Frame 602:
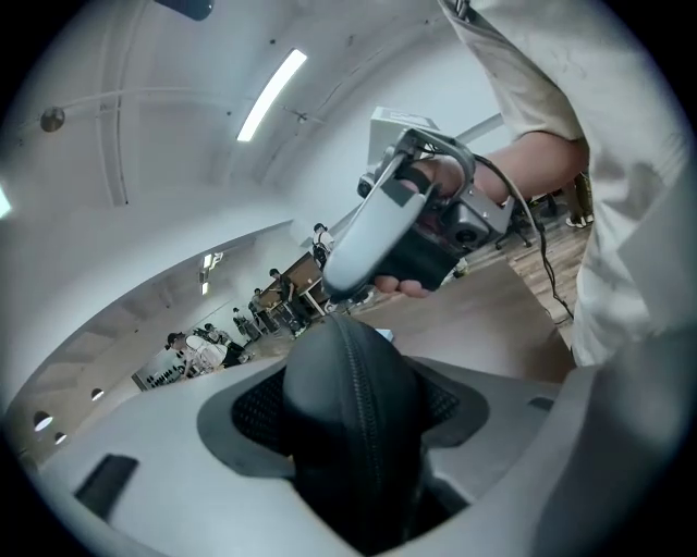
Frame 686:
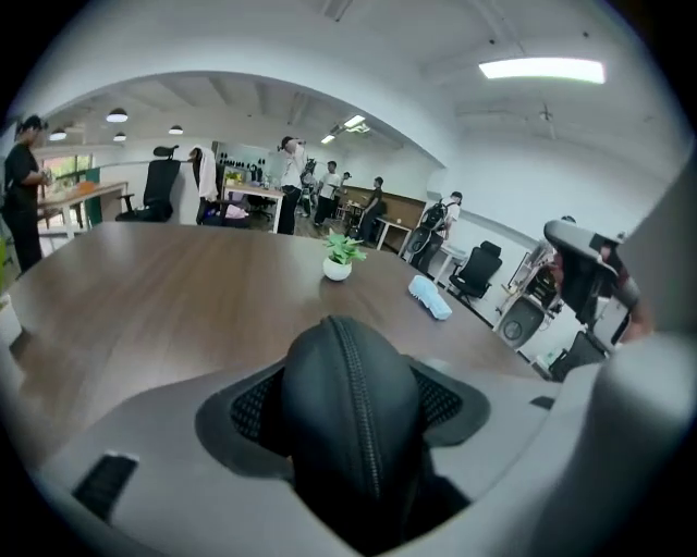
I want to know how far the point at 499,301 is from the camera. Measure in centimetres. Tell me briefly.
Roughly 197.4 cm from the viewpoint.
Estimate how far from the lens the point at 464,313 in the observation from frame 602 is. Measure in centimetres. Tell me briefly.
Somewhere near 34.0 cm.
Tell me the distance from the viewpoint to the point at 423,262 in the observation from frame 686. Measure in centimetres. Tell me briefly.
Around 245.2 cm.
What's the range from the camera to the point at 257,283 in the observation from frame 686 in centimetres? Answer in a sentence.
That's 26.7 cm.
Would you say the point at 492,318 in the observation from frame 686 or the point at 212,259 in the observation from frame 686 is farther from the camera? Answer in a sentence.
The point at 492,318 in the observation from frame 686, it's more distant.
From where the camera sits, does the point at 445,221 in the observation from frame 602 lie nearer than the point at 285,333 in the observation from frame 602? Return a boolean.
true
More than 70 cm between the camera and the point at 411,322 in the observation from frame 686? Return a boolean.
false
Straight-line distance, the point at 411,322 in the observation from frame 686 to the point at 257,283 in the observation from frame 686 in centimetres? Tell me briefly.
Looks like 29.5 cm.
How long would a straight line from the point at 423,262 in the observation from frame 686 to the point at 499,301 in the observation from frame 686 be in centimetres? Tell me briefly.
Approximately 137.6 cm.
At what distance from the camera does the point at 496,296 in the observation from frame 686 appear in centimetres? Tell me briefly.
Approximately 202.0 cm.
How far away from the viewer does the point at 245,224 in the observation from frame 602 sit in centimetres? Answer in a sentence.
That's 246.1 cm.
